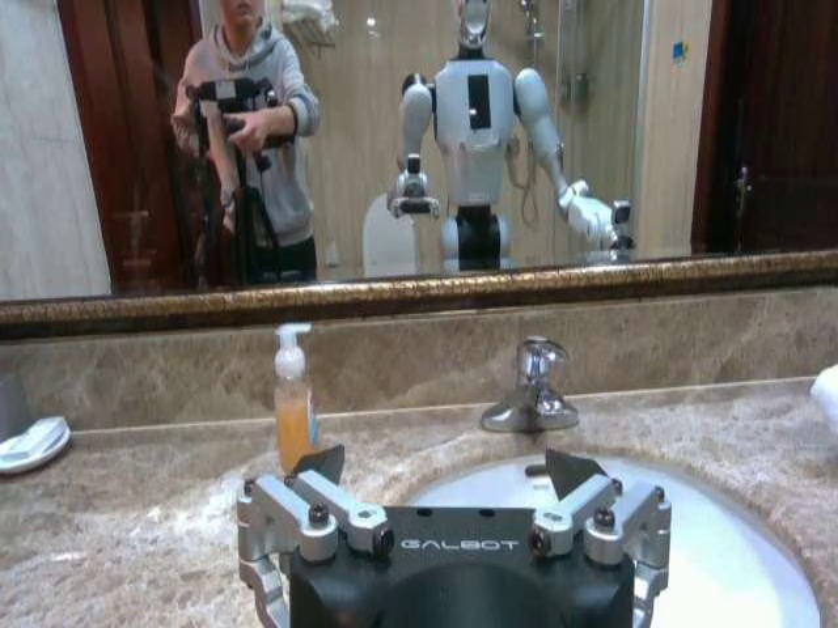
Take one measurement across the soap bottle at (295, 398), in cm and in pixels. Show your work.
True size ~ 4.5 cm
Opposite edges: (276, 400), (311, 398)
Size in the image = sqrt((311 - 276)**2 + (400 - 398)**2) = 35 px
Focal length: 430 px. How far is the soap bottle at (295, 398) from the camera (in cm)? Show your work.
Depth = focal length * true size / size in the image = 430 * 4.5 / 35 = 55.3 cm
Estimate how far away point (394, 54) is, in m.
2.317
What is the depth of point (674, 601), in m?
0.400
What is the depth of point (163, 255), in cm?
173.5
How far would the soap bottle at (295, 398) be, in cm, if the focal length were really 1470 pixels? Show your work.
Depth = focal length * true size / size in the image = 1470 * 4.5 / 35 = 189.0 cm
